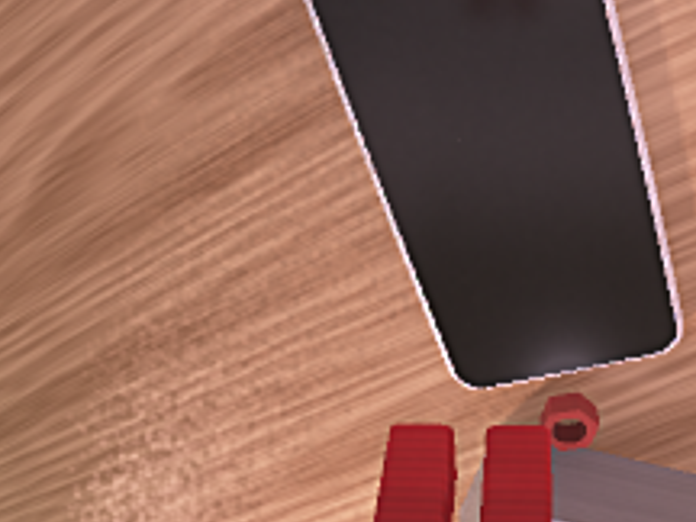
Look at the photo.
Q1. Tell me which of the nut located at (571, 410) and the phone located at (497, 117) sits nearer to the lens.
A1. That's the phone.

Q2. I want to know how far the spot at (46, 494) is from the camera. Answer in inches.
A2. Roughly 13.8 in.

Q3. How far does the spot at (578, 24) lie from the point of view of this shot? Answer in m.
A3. Somewhere near 0.212 m.

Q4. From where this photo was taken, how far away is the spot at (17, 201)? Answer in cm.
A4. Approximately 27.5 cm.

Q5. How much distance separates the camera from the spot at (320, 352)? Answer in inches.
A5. About 11.4 in.

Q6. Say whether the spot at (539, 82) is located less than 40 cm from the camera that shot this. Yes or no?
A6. Yes.

